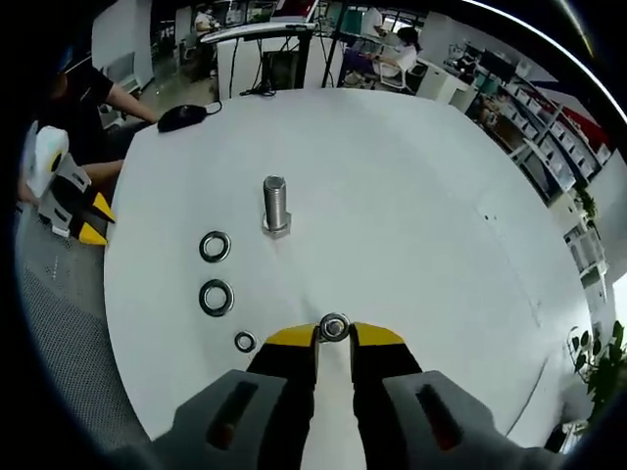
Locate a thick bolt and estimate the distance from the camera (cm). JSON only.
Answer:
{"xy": [274, 205], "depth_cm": 17.4}

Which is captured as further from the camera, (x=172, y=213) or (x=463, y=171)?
(x=463, y=171)

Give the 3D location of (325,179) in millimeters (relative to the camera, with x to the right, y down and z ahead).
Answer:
(-1, -70, 265)

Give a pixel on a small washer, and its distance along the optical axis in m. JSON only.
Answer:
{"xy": [335, 327], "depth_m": 0.126}

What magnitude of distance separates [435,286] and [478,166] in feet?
1.282

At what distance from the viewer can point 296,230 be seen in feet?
0.715

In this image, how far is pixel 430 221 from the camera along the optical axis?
260 millimetres

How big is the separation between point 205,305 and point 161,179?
0.206m

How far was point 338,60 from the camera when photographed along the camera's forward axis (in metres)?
1.560

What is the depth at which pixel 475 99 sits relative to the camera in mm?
2475

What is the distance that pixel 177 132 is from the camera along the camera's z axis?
285mm

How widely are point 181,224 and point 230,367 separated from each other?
16.3 cm

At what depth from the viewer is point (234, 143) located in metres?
0.280

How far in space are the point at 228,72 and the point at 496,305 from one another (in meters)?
2.278

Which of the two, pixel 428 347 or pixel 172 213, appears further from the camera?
pixel 172 213

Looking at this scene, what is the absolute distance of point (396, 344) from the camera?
7.8cm

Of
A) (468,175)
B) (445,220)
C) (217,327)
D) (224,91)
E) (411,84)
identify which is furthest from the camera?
(411,84)

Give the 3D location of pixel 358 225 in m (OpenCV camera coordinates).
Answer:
(0.036, -0.009, 0.235)

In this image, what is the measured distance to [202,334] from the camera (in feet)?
0.479
